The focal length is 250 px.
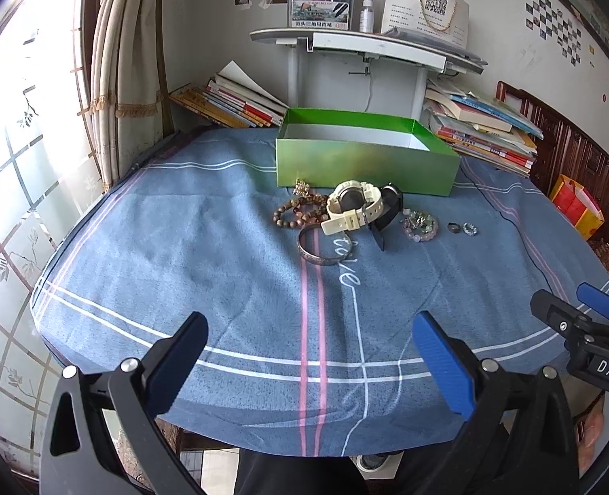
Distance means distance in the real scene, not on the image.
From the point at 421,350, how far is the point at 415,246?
192mm

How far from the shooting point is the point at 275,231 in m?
0.28

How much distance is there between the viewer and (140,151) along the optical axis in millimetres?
413

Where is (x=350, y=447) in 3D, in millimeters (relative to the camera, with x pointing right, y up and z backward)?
(32, -146, -136)

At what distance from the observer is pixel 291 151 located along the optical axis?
30.9cm

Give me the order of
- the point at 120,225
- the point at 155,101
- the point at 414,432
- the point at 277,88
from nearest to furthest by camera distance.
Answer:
the point at 414,432 → the point at 120,225 → the point at 155,101 → the point at 277,88

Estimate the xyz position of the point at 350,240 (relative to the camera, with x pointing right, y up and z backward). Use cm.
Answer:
(5.0, 0.8, -26.8)

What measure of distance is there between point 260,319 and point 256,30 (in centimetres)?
46.5

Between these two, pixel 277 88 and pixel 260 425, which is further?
pixel 277 88

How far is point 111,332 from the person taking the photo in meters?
0.17

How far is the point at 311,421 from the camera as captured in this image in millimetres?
143

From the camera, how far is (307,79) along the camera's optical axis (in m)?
0.59

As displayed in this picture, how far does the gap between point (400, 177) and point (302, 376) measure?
0.29 m

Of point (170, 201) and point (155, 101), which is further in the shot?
point (155, 101)

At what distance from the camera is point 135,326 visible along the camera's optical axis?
0.18 m

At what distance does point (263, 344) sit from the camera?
18.2 cm

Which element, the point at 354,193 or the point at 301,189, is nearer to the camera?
the point at 354,193

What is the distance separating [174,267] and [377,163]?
0.933 feet

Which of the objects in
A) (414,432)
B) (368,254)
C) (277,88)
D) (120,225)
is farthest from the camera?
(277,88)

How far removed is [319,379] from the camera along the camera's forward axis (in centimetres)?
16.2

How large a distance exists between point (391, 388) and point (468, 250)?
0.20m

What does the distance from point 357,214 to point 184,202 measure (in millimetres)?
238

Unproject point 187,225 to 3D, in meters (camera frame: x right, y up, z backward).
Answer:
(-0.146, 0.027, -0.285)
